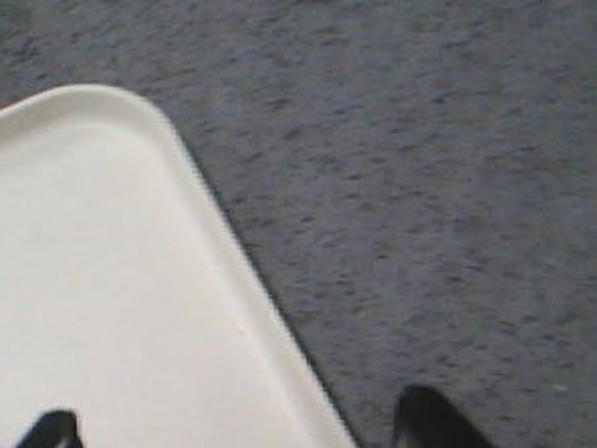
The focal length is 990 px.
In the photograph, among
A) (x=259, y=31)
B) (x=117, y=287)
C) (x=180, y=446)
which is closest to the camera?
(x=180, y=446)

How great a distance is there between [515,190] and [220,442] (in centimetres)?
13.1

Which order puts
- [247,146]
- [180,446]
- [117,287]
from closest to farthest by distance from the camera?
[180,446] → [117,287] → [247,146]

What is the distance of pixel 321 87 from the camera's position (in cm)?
35.5

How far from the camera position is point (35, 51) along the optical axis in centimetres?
35.5

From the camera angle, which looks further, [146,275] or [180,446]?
[146,275]

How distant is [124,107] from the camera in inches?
13.14

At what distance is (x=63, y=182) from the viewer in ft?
1.078

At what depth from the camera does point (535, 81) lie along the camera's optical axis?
1.187 ft

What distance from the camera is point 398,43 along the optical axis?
1.202 feet

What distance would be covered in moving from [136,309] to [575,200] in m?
0.151

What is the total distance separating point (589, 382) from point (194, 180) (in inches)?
5.40

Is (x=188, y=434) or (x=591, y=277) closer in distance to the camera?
(x=188, y=434)

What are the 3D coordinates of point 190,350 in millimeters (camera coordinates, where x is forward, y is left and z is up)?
(305, 33, -39)

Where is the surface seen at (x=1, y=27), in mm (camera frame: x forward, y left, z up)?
(359, 110, 73)

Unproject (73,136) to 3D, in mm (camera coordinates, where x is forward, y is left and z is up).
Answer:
(336, 77, 30)

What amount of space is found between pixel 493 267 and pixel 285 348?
77mm

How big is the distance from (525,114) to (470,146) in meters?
0.024

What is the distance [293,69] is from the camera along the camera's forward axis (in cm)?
35.8

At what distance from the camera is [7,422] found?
0.959 feet

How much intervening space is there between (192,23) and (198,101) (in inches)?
1.37

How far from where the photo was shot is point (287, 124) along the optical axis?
348 mm

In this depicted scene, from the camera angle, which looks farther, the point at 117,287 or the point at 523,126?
the point at 523,126
